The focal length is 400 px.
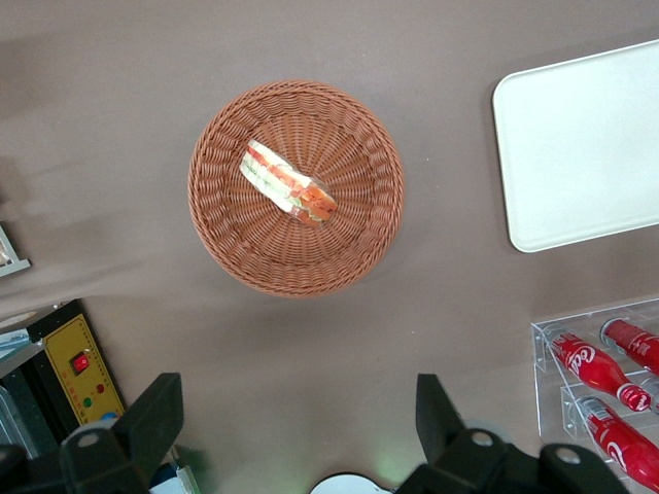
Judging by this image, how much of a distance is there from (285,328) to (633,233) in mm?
573

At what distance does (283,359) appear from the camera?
659mm

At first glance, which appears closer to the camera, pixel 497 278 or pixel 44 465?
pixel 44 465

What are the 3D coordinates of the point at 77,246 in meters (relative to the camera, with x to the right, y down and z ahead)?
(-0.389, -0.009, 0.606)

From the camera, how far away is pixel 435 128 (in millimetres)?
581

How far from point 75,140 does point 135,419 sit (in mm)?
591

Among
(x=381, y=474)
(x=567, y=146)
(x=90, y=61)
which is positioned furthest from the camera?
(x=381, y=474)

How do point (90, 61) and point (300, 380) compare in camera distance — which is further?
point (300, 380)

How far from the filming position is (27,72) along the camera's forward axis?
21.65 inches

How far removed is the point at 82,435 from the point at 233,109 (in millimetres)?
477

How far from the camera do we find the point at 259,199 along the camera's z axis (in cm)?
58.6

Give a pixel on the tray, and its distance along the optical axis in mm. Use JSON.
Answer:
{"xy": [587, 143], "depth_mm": 591}

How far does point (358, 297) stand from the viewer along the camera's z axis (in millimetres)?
638

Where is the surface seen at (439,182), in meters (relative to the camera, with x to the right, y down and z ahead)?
(0.161, -0.105, 0.600)

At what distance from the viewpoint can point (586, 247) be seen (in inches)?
24.78

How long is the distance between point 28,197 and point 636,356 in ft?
3.08

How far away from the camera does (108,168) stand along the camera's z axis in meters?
0.58

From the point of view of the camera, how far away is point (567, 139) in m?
0.59
